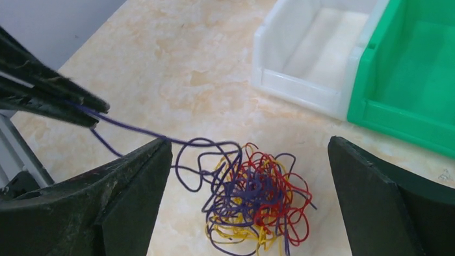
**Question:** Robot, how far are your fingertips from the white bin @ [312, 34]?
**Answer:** It's 27.8 cm.

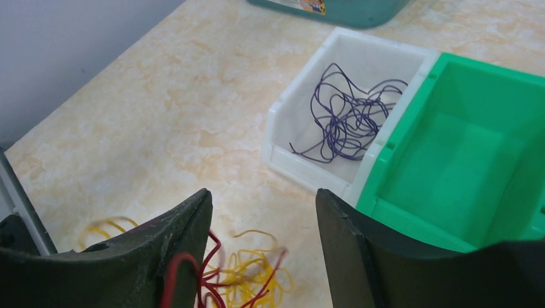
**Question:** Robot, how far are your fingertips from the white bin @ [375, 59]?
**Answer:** It's 24.9 cm.

